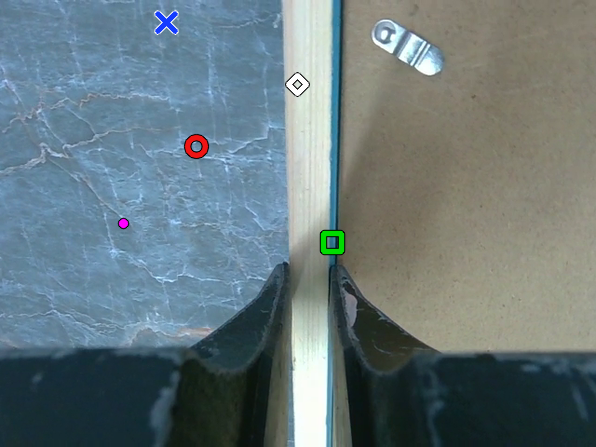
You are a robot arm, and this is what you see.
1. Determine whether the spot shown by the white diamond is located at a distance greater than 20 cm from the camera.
No
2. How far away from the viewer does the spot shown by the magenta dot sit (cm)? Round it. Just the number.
18
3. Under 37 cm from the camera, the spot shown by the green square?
Yes
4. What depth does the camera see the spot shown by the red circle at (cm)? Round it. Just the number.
16
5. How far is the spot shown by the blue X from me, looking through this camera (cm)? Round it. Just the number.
15
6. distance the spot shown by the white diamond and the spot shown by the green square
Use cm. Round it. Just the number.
6
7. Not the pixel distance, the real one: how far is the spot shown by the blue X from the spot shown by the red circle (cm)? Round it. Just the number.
4
